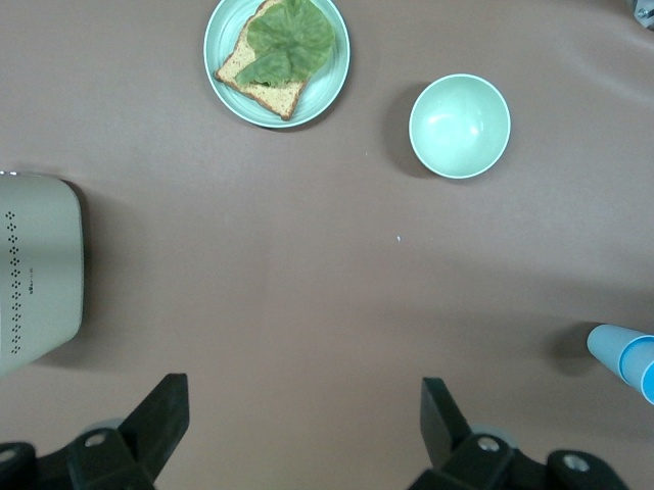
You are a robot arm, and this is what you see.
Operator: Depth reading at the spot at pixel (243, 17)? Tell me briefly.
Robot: It's roughly 0.542 metres from the lens.
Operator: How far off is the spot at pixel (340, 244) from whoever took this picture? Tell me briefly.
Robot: 0.596 metres or so.
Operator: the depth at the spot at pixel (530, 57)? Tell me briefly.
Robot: About 0.562 metres.
